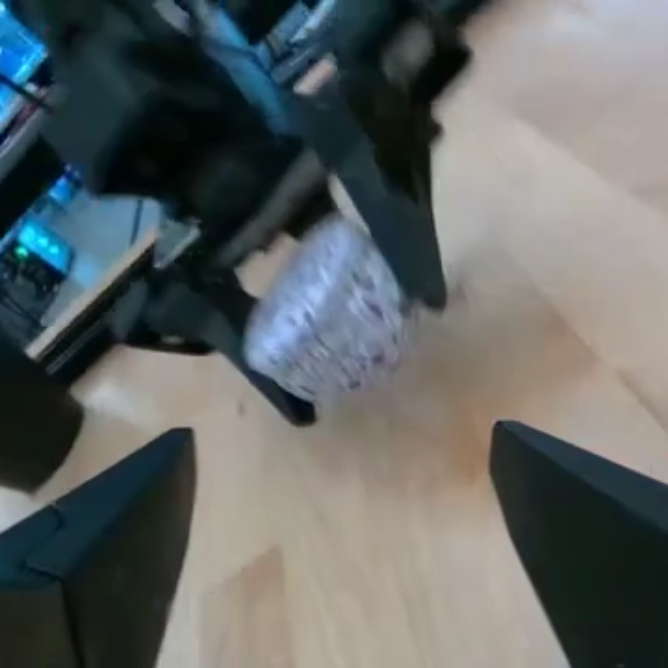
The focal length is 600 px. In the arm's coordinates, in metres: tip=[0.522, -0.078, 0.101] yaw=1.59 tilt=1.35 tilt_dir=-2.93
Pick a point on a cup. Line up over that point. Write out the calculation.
Cup: pixel (331, 333)
Going straight down, the gripper lands at: (590, 661)
Offset right in the picture ≈ -0.022 m
Offset up in the picture ≈ 0.090 m
Picture right, in the arm's axes = (cos(yaw), sin(yaw)) = (cos(1.59), sin(1.59)) = (-0.019, 1.000)
Picture up, in the arm's axes = (-sin(yaw), cos(yaw)) = (-1.000, -0.019)
Move = offset right × picture right + offset up × picture up = -0.022 × (-0.019, 1.000) + 0.090 × (-1.000, -0.019) = (-0.090, -0.024) m
New position = tip + move = (0.522, -0.078) + (-0.090, -0.024) = (0.432, -0.102) m
Length of the move = √((-0.090)² + (-0.024)²) = 0.093 m
Lined up before moving (within 0.02 m)? 0.093 ≥ 0.02, so no
